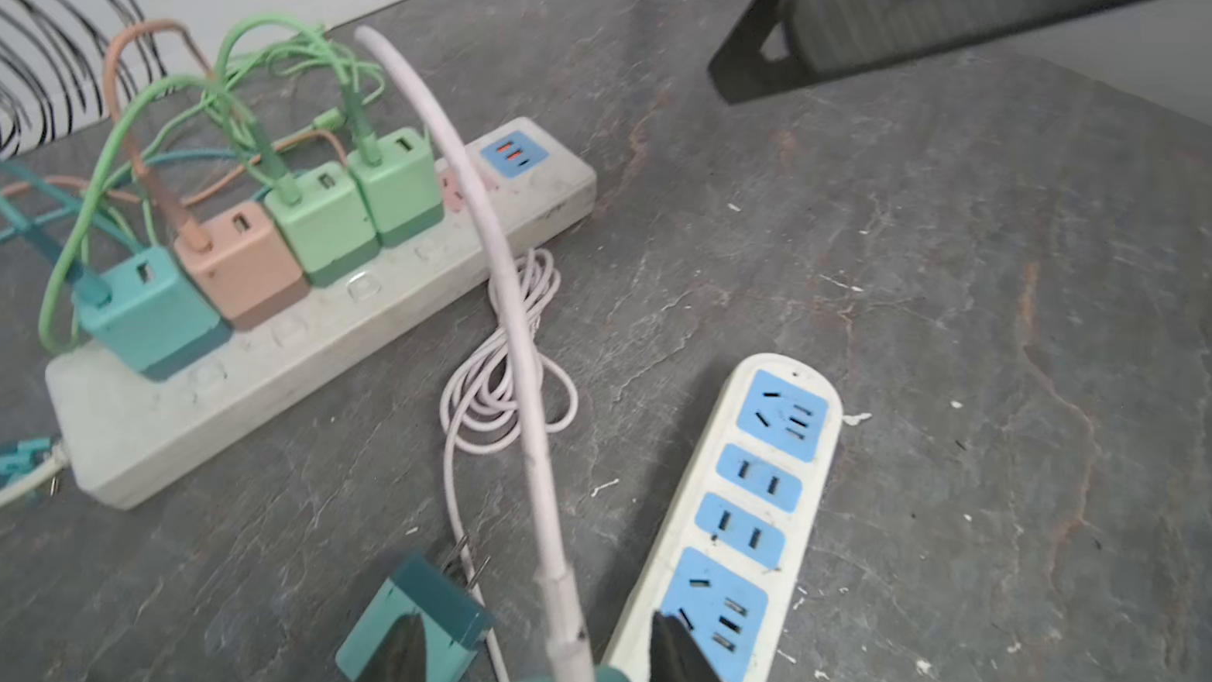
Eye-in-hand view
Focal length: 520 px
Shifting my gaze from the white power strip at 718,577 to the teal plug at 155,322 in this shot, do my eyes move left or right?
left
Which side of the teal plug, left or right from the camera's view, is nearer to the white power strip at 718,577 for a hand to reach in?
right
